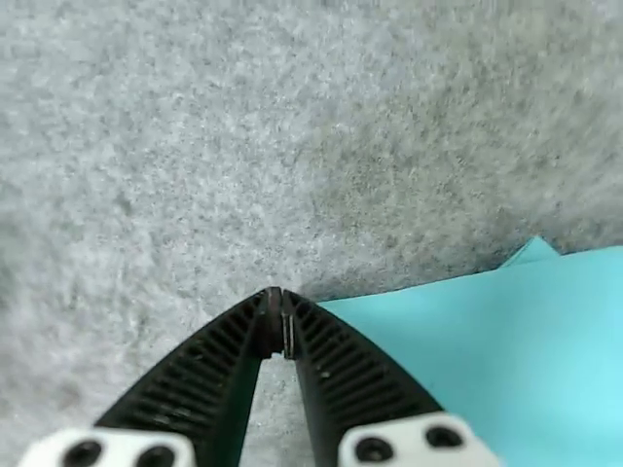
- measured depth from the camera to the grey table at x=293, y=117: 15.4 cm.
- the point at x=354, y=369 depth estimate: 9.4 cm.
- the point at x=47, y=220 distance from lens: 15.6 cm.
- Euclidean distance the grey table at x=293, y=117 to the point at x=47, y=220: 9.4 cm.
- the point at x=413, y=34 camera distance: 15.0 cm.
